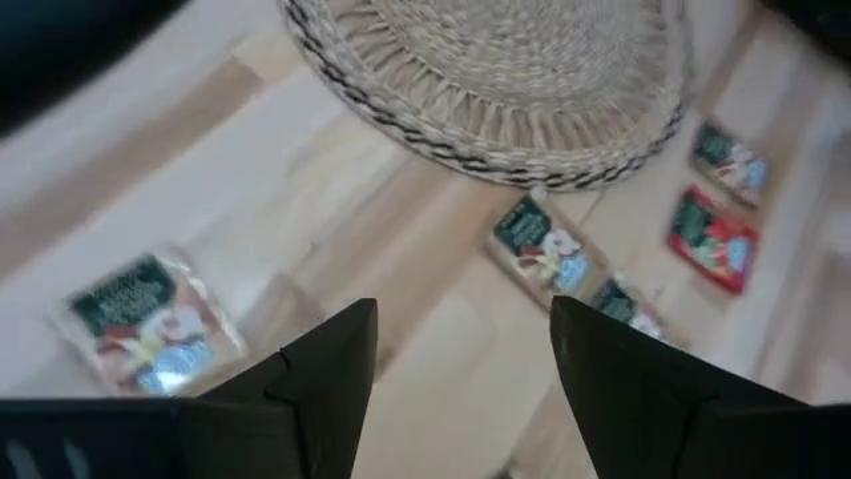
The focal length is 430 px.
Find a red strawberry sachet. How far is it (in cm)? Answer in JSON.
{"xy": [713, 238], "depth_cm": 33.8}
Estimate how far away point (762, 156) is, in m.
0.39
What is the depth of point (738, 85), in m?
0.41
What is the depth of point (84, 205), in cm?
23.1
